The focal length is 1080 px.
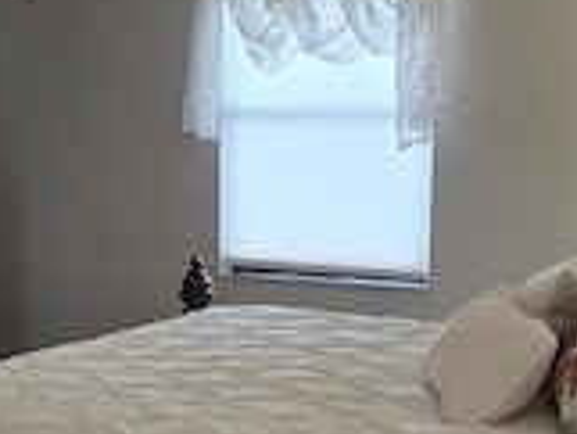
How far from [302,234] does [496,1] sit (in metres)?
1.08

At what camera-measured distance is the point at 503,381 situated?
2.00 metres

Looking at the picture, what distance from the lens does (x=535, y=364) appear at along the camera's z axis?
6.61ft

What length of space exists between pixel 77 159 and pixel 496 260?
1.81 meters

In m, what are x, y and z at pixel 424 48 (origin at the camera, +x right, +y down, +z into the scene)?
(0.46, -0.56, 3.82)

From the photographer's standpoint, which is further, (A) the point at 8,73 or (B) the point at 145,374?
(A) the point at 8,73

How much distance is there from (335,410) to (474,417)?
0.26 meters

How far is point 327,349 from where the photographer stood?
263 cm

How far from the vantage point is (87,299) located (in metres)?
4.56

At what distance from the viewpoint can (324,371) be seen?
238 cm

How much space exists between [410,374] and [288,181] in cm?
186

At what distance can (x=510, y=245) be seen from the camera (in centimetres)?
377

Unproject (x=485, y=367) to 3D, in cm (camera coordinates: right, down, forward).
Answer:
(36, 28, 203)

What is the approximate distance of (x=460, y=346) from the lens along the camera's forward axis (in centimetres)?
212

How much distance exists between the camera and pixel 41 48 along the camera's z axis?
457cm

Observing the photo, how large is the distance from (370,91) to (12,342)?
1.99 metres

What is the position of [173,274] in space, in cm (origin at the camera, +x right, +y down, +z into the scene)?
(-47, 24, 438)

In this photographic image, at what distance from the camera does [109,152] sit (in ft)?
14.7

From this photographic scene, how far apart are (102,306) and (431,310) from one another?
57.1 inches
